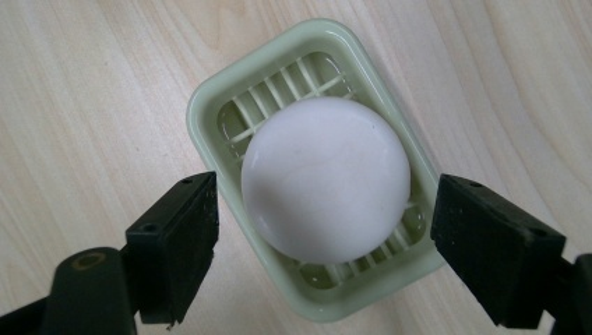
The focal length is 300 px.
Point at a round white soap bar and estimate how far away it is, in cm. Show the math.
Location: (324, 179)
Opposite edges: (242, 180), (409, 180)
Apparent size = 409 - 242 = 167 px
Real size ≈ 6.3 cm
Distance from the camera = focal length * real size / apparent size = 300 * 6.3 / 167 = 11.3 cm
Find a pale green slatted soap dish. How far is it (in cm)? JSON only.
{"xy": [210, 105], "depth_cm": 13.6}
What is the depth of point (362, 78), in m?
0.129
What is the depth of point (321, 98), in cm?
11.3
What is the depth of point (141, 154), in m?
0.169
